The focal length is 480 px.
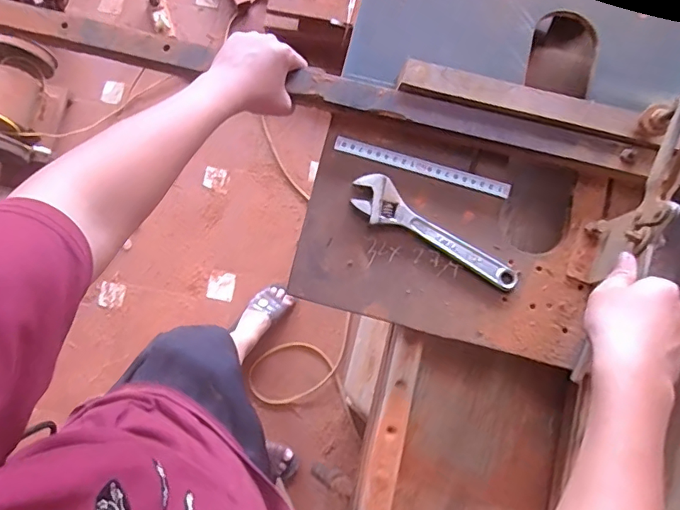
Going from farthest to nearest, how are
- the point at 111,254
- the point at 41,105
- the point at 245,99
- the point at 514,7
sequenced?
the point at 41,105
the point at 514,7
the point at 245,99
the point at 111,254

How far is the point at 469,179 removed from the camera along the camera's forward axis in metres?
0.569

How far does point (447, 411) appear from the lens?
1.914 ft

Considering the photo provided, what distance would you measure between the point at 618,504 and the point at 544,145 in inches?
14.44

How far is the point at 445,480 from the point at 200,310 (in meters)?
0.906

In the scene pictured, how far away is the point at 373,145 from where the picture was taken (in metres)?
0.560

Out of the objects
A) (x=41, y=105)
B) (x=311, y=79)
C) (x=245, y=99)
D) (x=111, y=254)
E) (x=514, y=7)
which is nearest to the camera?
(x=111, y=254)

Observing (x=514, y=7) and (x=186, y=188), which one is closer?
(x=514, y=7)

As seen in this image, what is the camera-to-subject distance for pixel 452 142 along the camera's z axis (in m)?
0.569

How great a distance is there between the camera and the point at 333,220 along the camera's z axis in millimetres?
540

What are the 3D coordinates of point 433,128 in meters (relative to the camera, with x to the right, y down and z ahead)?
(0.101, -0.142, 0.560)

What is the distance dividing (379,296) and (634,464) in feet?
0.829

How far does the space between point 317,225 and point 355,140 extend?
109 millimetres

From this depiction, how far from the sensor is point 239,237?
1367mm

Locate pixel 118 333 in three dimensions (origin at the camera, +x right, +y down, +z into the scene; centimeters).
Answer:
(-61.3, 21.8, 127.0)

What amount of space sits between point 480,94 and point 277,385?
0.984 metres

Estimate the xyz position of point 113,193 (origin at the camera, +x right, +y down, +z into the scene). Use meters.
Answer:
(-0.156, -0.042, 0.311)

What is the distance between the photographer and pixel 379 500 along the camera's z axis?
52.8cm

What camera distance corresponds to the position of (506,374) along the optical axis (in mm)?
605

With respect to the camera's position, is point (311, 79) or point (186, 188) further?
point (186, 188)

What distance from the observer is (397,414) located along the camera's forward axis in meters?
0.544

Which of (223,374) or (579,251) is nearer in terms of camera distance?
(579,251)

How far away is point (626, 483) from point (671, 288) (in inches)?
6.78
